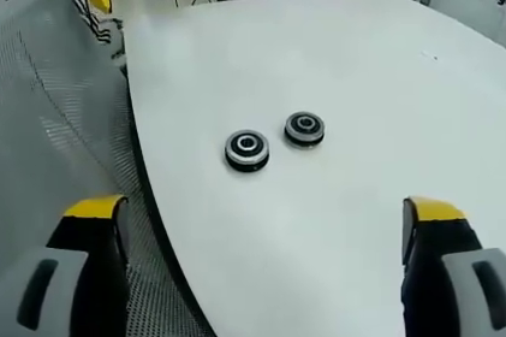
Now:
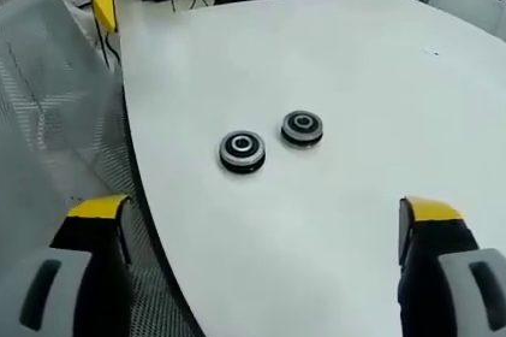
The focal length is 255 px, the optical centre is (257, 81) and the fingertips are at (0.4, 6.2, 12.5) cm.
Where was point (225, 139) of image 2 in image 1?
[230, 138]
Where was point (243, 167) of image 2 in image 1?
[247, 166]
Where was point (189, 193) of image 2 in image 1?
[195, 190]
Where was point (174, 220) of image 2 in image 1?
[181, 216]
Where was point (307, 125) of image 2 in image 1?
[309, 126]
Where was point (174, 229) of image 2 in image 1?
[182, 223]
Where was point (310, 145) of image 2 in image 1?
[312, 145]
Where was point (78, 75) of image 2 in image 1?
[84, 71]
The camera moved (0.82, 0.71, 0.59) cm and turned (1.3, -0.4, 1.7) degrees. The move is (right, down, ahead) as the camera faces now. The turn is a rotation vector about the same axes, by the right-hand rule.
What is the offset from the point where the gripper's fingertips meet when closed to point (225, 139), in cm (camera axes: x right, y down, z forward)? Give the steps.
In image 1: (230, 138)
Lens distortion: small
Without the rotation = (230, 138) rotated by (-1.3, 0.4, -1.7) degrees = (233, 145)
Parallax in x = 233 - 225 = 8 px, too small to triangulate
Depth ≈ 23.9 cm
Right of the camera = (x - centre x) · depth / focal length = (225 - 257) · 23.9 / 255 = -3.0 cm
Down from the camera = (y - centre y) · depth / focal length = (139 - 81) · 23.9 / 255 = 5.4 cm
Offset = (right, down, depth) - fingertips = (-3.0, 5.4, 23.9) - (0.4, 6.2, 12.5) = (-3.4, -0.8, 11.4) cm
Between the fingers? no
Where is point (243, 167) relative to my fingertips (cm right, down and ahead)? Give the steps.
In image 1: (247, 166)
Lens distortion: small
Without the rotation = (247, 166) rotated by (-1.3, 0.4, -1.7) degrees = (251, 173)
Parallax in x = 251 - 243 = 8 px, too small to triangulate
Depth ≈ 21.9 cm
Right of the camera ≈ -1.3 cm
Down from the camera ≈ 7.7 cm
Offset = (right, down, depth) - fingertips = (-1.3, 7.7, 21.9) - (0.4, 6.2, 12.5) = (-1.7, 1.5, 9.4) cm
Between the fingers? no
